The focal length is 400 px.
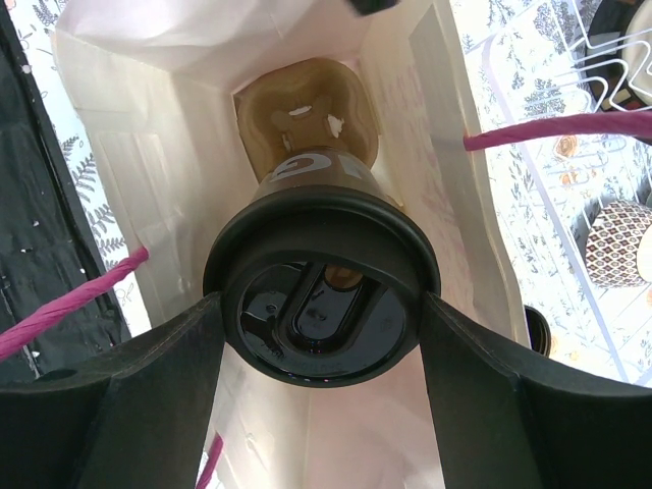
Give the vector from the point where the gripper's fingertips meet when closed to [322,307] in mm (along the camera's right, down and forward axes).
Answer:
(0, 1, -9)

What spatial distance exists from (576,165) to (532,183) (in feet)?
0.233

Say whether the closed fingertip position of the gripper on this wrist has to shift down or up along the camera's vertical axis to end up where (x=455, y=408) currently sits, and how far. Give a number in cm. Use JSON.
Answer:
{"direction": "down", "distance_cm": 2.3}

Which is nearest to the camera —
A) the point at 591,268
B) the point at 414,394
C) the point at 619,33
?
the point at 414,394

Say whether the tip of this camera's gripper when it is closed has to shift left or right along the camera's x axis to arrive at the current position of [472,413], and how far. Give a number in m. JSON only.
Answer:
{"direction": "right", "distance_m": 0.035}

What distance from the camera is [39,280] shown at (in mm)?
331

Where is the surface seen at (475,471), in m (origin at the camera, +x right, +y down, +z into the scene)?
(0.034, 0.051, 0.091)

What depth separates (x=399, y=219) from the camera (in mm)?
134

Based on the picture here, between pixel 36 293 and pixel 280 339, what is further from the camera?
pixel 36 293

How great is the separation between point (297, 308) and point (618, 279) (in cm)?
49.7

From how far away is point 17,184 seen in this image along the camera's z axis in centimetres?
31.3

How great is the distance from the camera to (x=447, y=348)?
11.1cm

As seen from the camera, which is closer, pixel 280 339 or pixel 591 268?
pixel 280 339

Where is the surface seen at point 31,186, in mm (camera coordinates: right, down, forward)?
(-236, -50, 317)

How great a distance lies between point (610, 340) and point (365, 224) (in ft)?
1.986

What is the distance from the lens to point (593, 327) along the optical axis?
553 millimetres

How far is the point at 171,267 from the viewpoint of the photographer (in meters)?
0.157

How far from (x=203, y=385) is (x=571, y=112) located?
526 mm

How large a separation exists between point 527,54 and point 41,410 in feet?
1.724

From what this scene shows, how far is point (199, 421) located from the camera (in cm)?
11.4

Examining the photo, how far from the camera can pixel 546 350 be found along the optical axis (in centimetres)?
36.4

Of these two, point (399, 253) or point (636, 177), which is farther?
point (636, 177)

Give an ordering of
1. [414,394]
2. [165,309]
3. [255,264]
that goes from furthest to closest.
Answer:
[414,394] > [165,309] > [255,264]

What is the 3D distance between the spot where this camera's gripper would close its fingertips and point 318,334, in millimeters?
13

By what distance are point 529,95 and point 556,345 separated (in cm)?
32.8

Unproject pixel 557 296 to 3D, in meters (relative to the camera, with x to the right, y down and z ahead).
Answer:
(0.304, 0.063, 0.521)

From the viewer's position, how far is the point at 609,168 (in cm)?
51.0
